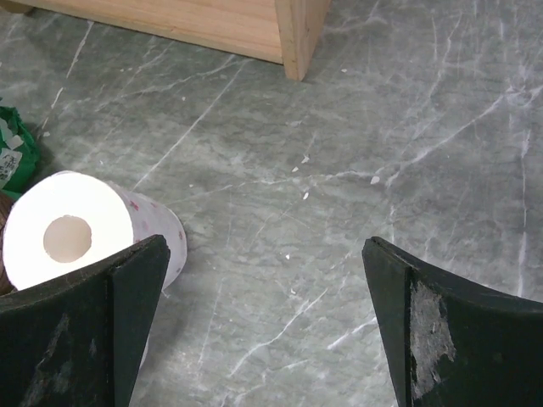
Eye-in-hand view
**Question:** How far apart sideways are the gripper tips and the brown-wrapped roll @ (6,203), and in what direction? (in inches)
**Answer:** left by 9.0

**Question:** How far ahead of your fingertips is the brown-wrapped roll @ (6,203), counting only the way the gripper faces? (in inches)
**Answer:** 3.7

